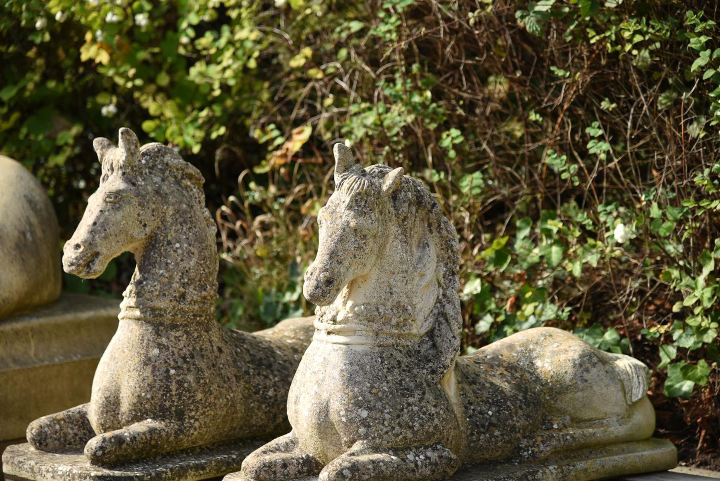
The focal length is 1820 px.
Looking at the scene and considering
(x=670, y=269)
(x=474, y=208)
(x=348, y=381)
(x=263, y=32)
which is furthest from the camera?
(x=263, y=32)

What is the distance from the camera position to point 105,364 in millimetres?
6281

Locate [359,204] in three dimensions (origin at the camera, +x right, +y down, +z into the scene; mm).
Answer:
(-1, -102, 5148)

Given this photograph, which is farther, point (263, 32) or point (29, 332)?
point (263, 32)

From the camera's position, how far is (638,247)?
28.0ft

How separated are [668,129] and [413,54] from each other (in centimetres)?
239

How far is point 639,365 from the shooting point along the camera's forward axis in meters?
6.37

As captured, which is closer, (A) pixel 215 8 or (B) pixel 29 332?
(B) pixel 29 332

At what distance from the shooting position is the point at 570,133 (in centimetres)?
873

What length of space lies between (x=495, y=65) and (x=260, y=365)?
2.76 metres

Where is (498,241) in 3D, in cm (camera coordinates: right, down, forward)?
(65, 0, 852)

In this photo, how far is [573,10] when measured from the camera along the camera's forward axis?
7957mm

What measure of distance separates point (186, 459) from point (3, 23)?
18.9 ft

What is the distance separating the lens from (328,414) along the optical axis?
520cm

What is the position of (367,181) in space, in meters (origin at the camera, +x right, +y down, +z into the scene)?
(0.02, -0.17, 5.18)

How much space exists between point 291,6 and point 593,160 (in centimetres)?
291

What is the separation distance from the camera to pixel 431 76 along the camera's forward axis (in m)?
9.25

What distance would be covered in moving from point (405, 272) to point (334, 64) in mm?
4868

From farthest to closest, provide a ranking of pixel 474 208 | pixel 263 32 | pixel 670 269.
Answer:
1. pixel 263 32
2. pixel 474 208
3. pixel 670 269

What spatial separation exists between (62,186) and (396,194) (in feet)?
26.0

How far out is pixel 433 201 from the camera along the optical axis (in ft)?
18.4

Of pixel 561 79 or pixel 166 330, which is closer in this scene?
pixel 166 330

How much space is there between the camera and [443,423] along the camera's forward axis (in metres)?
5.40
